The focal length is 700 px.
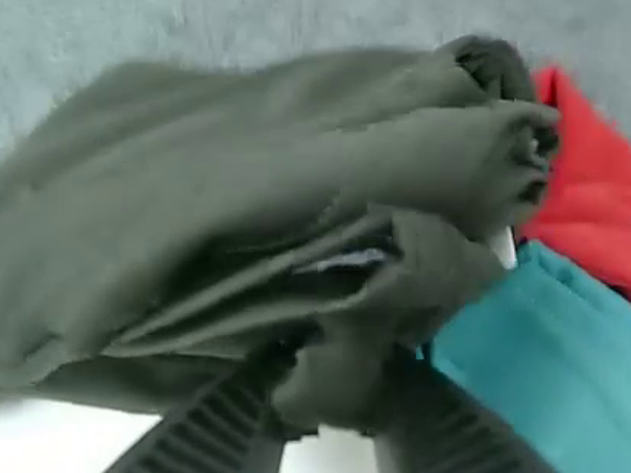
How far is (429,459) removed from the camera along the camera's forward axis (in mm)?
100

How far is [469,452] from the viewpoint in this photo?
100mm

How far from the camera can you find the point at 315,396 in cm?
12.2

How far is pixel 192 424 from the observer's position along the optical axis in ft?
0.35

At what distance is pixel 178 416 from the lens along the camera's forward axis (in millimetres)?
107

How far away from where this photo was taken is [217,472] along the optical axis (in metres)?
0.10
